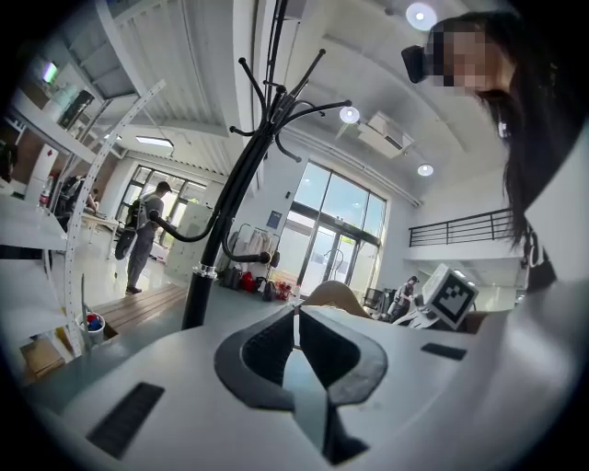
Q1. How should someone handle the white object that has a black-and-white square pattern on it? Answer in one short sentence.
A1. Hold it by its edges so the printed pattern isn't scratched or covered.

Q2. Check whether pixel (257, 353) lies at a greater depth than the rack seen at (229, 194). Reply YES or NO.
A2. NO

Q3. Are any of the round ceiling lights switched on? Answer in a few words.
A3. Yes, they are lit.

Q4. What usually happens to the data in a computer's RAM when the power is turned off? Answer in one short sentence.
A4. It is lost, because RAM needs power to keep its data.

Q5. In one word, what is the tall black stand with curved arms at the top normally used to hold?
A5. Coats

